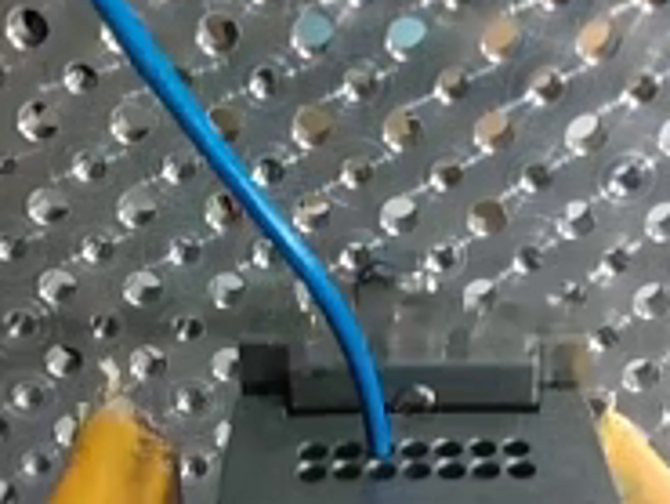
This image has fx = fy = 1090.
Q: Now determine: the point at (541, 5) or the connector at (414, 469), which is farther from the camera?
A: The point at (541, 5)
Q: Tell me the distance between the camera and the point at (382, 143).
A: 0.242 metres
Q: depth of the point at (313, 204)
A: 0.249 metres
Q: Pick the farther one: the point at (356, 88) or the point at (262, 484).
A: The point at (356, 88)
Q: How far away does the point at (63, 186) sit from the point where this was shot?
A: 0.248 metres
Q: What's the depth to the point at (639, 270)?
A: 0.253 metres
